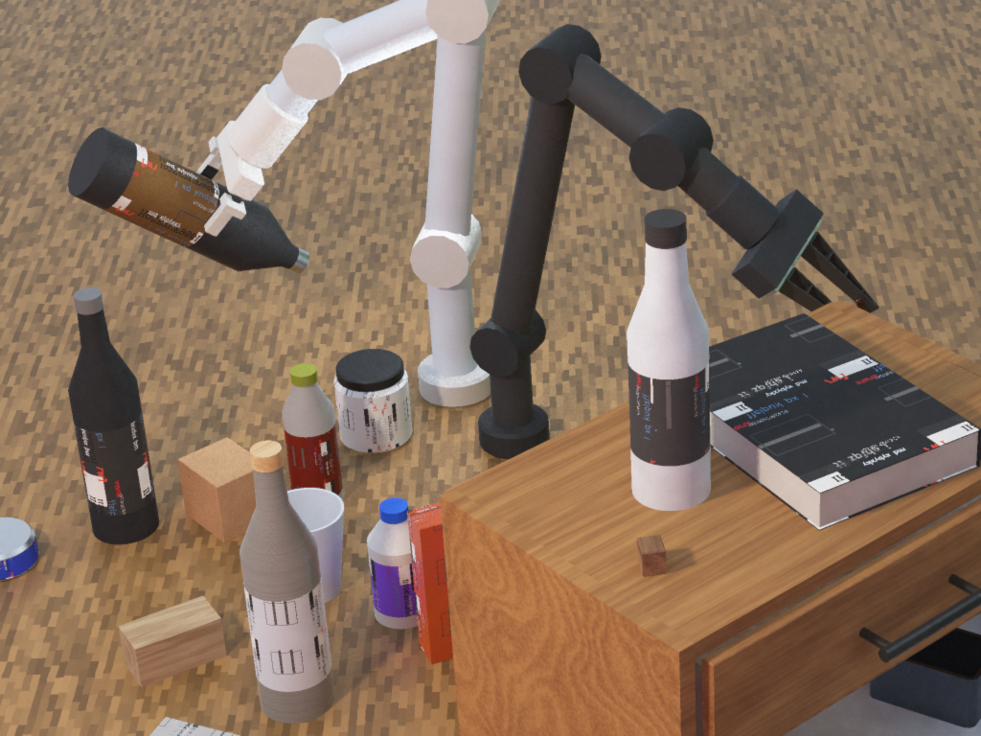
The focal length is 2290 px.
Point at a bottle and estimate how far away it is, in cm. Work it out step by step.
Position in the image: (669, 376)
Opposite edges: (627, 361), (708, 358)
Size in pixels = √((708 − 627)² + (361 − 358)²) = 81 px
Actual size ≈ 5.9 cm
Depth = focal length × actual size / size in pixels = 2290 × 5.9 / 81 = 166.8 cm
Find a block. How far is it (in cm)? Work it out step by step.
Position in the image: (172, 641)
Opposite edges: (124, 658), (221, 623)
Size in pixels = √((221 − 124)² + (658 − 623)²) = 103 px
Actual size ≈ 10.6 cm
Depth = focal length × actual size / size in pixels = 2290 × 10.6 / 103 = 235.7 cm
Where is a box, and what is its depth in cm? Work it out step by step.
Position in the image: (219, 488)
Opposite edges: (212, 444), (226, 541)
Size in pixels = √((226 − 212)² + (541 − 444)²) = 98 px
Actual size ≈ 11.4 cm
Depth = focal length × actual size / size in pixels = 2290 × 11.4 / 98 = 266.4 cm
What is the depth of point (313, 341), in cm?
295.8
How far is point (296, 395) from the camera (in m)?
2.550
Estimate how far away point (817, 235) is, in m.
2.389
